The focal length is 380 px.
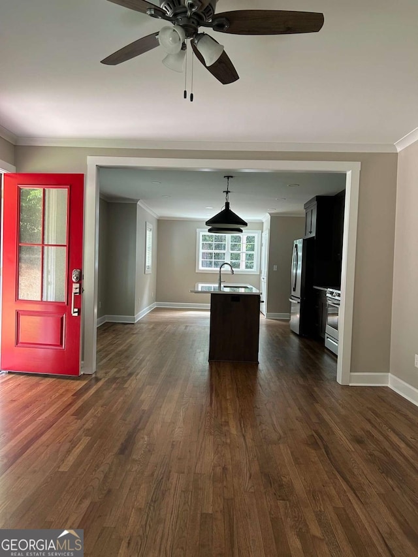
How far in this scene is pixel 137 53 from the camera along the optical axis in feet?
6.15

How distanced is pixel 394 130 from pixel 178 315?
6523 mm

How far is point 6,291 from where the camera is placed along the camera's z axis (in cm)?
403

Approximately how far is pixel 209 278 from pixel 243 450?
316 inches

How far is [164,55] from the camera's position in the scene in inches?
92.0

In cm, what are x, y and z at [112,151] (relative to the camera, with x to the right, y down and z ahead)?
(-104, -136, 410)

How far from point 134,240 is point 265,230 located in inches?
149

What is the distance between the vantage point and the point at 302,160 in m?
3.96

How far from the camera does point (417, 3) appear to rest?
181cm

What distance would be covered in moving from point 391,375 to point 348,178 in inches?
83.2

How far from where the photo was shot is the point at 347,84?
263 centimetres

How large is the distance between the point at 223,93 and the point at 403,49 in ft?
3.93

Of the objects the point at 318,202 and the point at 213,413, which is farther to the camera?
the point at 318,202

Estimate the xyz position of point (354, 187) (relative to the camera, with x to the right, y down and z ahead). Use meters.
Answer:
(1.52, -0.95, 3.97)

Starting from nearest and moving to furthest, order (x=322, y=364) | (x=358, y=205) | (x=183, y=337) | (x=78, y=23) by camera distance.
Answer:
1. (x=78, y=23)
2. (x=358, y=205)
3. (x=322, y=364)
4. (x=183, y=337)

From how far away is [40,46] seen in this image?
2295 millimetres

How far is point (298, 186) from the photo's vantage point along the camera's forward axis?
18.8 feet

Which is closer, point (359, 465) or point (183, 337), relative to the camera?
point (359, 465)

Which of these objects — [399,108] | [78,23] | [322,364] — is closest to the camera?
[78,23]

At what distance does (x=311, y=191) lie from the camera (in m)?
6.13

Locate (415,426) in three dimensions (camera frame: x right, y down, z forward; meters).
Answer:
(1.64, 1.18, 3.02)

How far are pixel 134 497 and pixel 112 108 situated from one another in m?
2.88

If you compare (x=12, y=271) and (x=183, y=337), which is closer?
(x=12, y=271)
